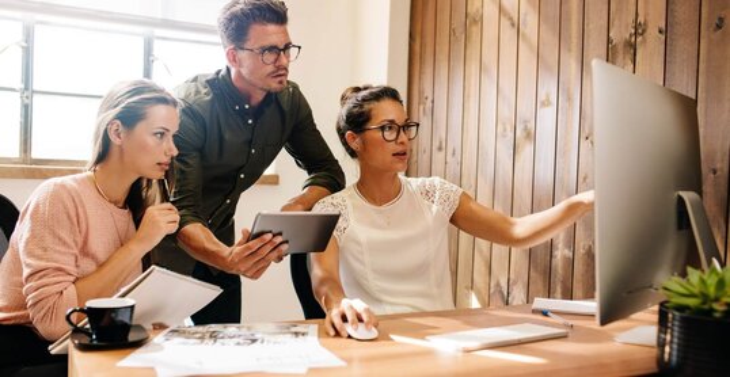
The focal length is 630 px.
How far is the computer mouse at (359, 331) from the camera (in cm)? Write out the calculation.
Edge pixels: (346, 331), (378, 331)
Actual size ~ 5.6 cm
Apparent size = 378 - 346 = 32 px
Distance from the camera = focal length * actual size / apparent size = 630 * 5.6 / 32 = 110.2 cm
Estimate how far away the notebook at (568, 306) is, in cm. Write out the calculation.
Edge pixels: (531, 304), (597, 307)
Actual size ~ 14.5 cm
Apparent size = sqrt((597 - 531)**2 + (307 - 304)**2) = 66 px
Distance from the camera = focal length * actual size / apparent size = 630 * 14.5 / 66 = 138.4 cm
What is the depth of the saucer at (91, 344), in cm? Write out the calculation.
Edge pixels: (70, 341), (149, 334)
Actual size ~ 12.6 cm
Apparent size = sqrt((149 - 70)**2 + (341 - 334)**2) = 79 px
Distance from the camera = focal length * actual size / apparent size = 630 * 12.6 / 79 = 100.5 cm
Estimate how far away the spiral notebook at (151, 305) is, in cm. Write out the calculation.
Edge pixels: (49, 351), (221, 289)
Actual size ~ 32.7 cm
Apparent size = sqrt((221 - 49)**2 + (351 - 289)**2) = 183 px
Distance from the camera = focal length * actual size / apparent size = 630 * 32.7 / 183 = 112.6 cm
